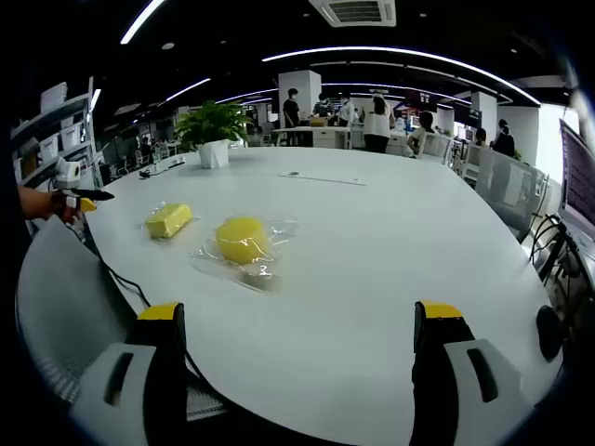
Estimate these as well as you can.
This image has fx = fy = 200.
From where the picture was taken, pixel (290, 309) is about 20.2 centimetres away.
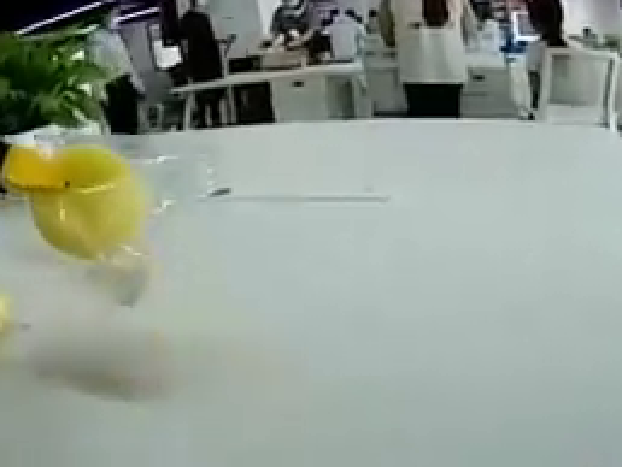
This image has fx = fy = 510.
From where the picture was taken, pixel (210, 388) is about 30.4 centimetres away.
